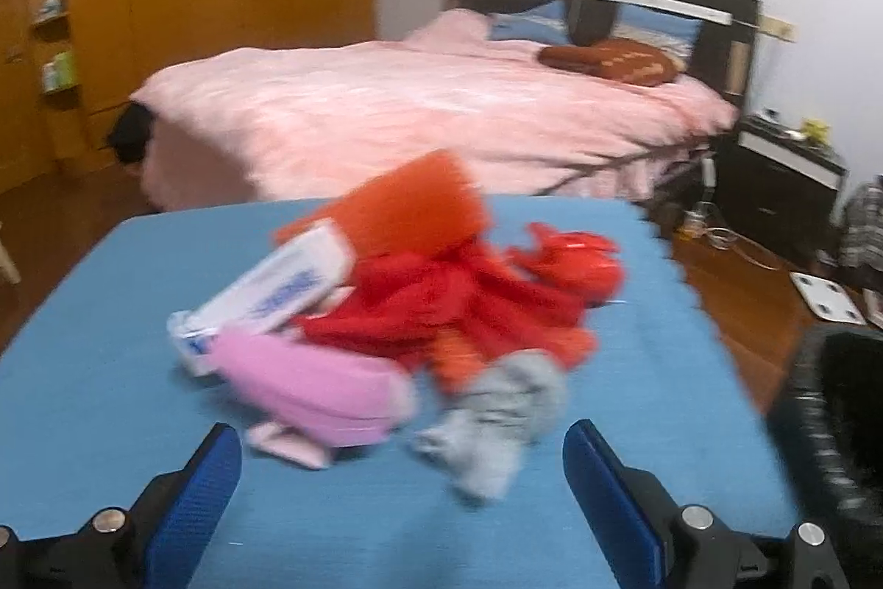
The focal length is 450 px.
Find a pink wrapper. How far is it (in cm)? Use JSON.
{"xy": [314, 389], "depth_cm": 18.4}
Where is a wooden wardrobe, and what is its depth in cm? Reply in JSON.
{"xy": [167, 6], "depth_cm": 210.8}
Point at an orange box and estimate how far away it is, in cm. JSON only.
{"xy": [410, 213], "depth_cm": 25.1}
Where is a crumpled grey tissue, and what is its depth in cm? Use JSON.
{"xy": [498, 419], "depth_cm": 20.6}
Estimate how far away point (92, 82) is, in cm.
205.0
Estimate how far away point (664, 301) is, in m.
0.319
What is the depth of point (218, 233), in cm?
41.8
